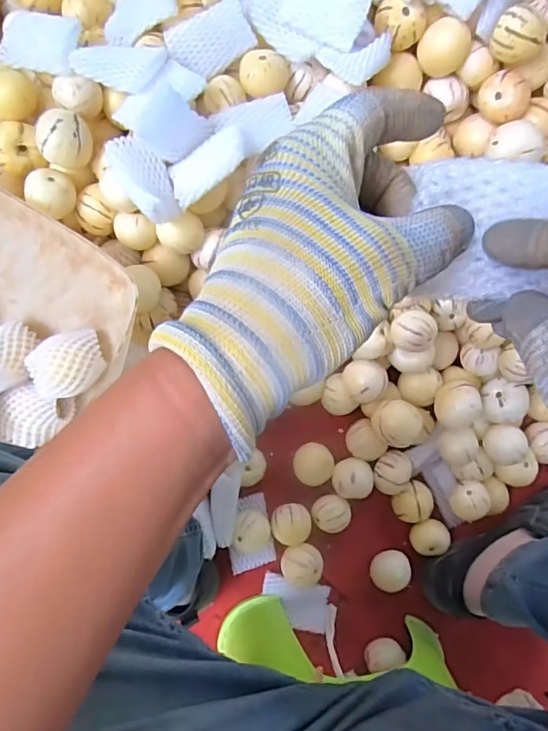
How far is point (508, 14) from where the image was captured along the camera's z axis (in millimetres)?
518

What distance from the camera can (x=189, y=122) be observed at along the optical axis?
49.4 cm

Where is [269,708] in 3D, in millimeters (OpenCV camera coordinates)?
(-3, 204, 308)

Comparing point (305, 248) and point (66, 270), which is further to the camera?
point (66, 270)

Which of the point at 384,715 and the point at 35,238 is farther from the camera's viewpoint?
the point at 35,238

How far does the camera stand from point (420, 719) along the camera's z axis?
1.010 ft

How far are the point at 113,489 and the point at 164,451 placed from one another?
0.75 inches

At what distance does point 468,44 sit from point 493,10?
3.5 centimetres

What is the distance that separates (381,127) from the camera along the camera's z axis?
202mm

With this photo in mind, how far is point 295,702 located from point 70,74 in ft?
1.92

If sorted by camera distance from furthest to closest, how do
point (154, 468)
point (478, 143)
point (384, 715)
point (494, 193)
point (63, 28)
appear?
point (478, 143)
point (63, 28)
point (384, 715)
point (494, 193)
point (154, 468)

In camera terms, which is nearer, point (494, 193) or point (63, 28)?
point (494, 193)

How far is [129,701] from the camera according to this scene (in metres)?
0.25

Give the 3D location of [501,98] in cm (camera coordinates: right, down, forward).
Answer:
(24.1, -28.3, 54.6)

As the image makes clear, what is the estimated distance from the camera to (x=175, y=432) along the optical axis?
0.530 feet

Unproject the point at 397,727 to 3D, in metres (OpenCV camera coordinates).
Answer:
(0.073, 0.213, 0.306)

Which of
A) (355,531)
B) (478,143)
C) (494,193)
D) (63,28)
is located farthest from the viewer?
(355,531)

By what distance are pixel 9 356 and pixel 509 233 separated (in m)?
0.50

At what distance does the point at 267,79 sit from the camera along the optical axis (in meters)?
0.53

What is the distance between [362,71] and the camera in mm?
512

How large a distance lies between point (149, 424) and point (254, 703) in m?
0.23

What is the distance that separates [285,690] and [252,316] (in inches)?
10.94

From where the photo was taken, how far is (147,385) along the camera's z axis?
164mm
